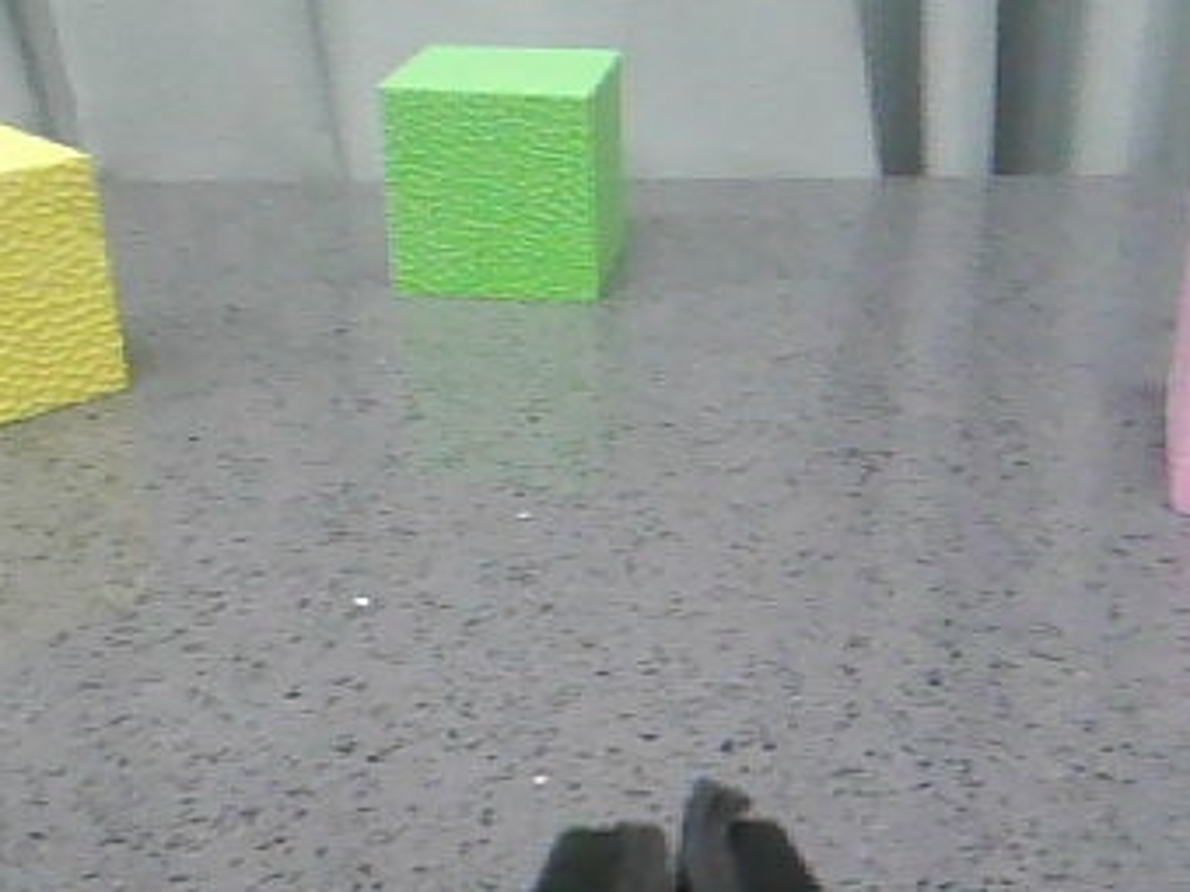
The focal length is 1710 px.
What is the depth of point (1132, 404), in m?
0.433
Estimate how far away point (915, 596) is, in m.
0.342
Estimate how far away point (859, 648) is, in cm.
32.2
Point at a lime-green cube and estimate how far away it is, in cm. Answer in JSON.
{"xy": [505, 180], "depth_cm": 48.4}
